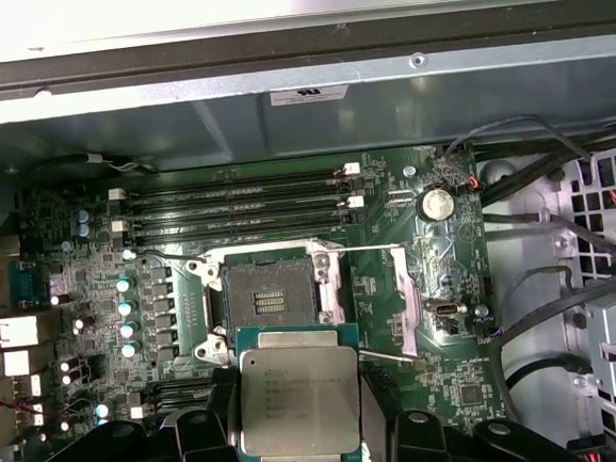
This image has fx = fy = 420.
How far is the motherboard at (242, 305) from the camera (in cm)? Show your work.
True size ≈ 29.7 cm
Endpoints: (4, 327), (490, 284)
Size in pixels = √((490 - 4)² + (327 - 284)²) = 488 px
Distance from the camera = focal length · true size / size in pixels = 420 · 29.7 / 488 = 25.6 cm
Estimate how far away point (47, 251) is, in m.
0.277
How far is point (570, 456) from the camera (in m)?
0.088
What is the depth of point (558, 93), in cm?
18.9
